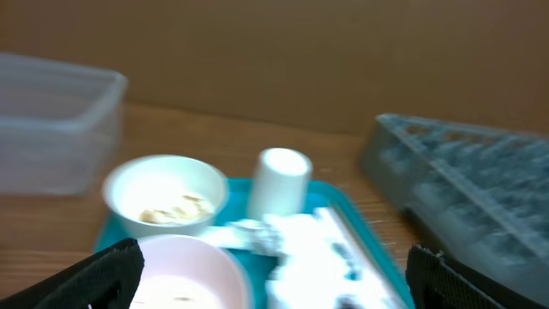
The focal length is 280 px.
<question>tool tip to the teal tray at x=324, y=196, distance please
No need to be exact.</question>
<answer>0.33 m.</answer>
<question>How far do the arm's fingertips sit from the small white bowl at x=151, y=180? No need to be exact.</question>
<answer>0.28 m.</answer>
